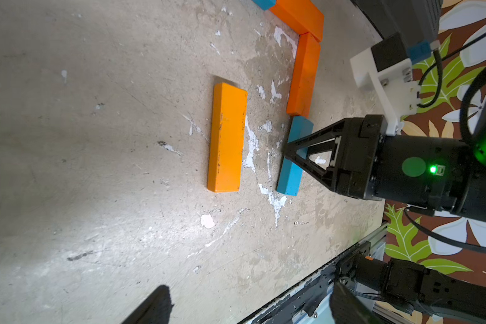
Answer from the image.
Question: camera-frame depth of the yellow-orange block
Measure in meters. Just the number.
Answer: 0.180

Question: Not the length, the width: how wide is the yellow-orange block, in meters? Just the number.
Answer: 0.031

